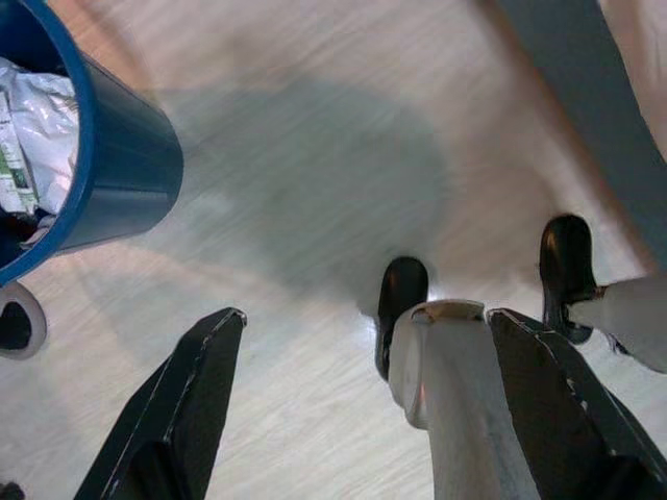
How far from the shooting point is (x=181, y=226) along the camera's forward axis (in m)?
0.623

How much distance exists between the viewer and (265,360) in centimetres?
65.0

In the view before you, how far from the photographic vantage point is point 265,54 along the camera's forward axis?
1.978ft

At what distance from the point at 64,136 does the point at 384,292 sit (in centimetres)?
44.4

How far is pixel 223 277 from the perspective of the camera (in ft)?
2.098

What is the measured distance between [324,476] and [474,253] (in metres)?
0.419

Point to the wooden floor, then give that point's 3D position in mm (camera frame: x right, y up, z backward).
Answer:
(302, 189), at (-46, 84, -617)

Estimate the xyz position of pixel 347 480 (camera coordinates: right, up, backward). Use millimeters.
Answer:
(20, -371, -668)

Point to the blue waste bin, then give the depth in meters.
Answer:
(100, 172), 0.387 meters

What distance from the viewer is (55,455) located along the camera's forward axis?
660mm

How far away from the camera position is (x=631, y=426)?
0.071m

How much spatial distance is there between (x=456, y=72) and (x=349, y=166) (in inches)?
7.86

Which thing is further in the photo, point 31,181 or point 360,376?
point 360,376

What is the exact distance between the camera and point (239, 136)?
0.609 meters

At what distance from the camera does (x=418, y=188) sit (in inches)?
24.21

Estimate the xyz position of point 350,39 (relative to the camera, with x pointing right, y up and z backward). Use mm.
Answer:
(23, 294, -600)

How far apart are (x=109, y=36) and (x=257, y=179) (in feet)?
0.934

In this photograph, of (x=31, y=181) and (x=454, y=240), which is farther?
(x=454, y=240)
